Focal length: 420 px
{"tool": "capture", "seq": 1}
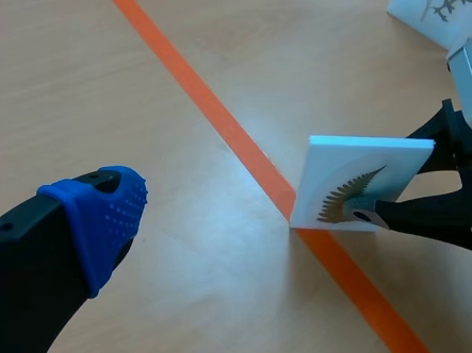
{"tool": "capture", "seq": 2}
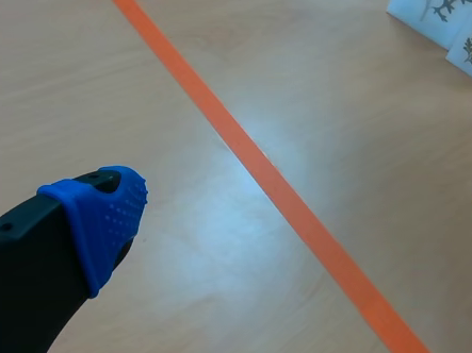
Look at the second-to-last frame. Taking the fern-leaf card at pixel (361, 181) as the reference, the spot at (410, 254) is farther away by 1.8 inches.
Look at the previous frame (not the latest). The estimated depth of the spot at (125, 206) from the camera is 4.2 inches.
